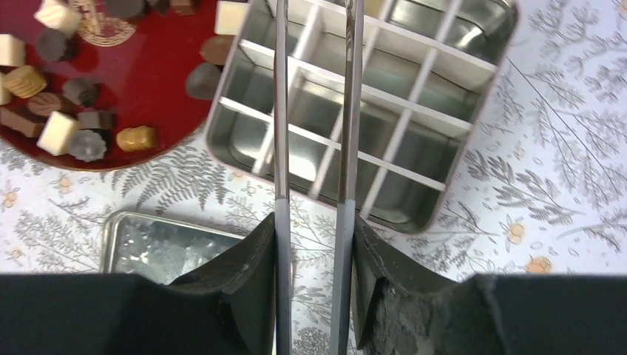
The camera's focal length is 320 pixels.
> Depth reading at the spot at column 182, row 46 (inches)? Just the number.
11.3
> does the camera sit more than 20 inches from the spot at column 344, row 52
No.
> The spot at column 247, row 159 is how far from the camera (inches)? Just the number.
11.4
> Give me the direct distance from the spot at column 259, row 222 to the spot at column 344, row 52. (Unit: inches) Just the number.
6.7
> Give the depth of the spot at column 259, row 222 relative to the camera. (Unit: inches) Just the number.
11.7
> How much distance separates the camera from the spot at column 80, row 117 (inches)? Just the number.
11.1
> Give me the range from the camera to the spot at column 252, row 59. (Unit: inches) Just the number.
10.4
